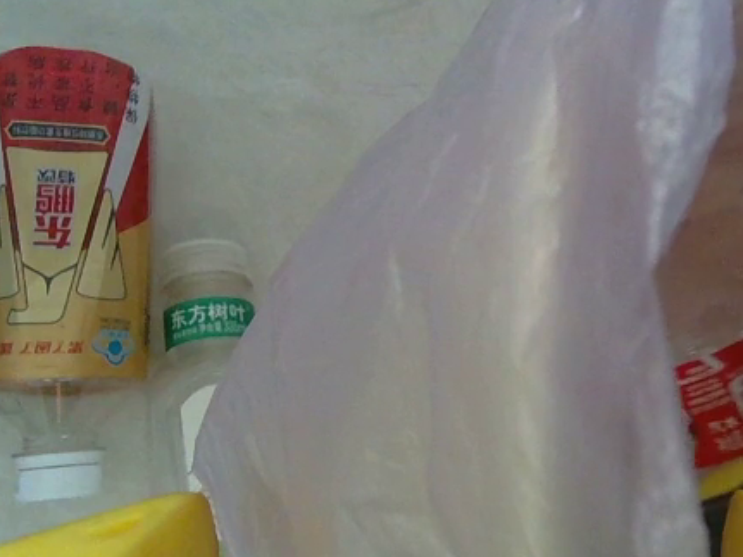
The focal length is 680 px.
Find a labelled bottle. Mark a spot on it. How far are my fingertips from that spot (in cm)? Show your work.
Where the fingertips would meet: pixel (469, 529), depth ≈ 9.3 cm
Labelled bottle: pixel (57, 252), depth ≈ 25.9 cm
Ahead = object depth − fingertip depth = 25.9 − 9.3 = 16.6 cm
Right of the fingertips ≈ -15.8 cm
Down from the fingertips ≈ -4.3 cm
Straight-line distance = √(ahead² + right² + down²) = √(16.6² + (-15.8)² + (-4.3)²) = 23.3 cm
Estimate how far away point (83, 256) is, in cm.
26.3
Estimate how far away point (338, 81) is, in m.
0.393
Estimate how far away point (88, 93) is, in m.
0.279
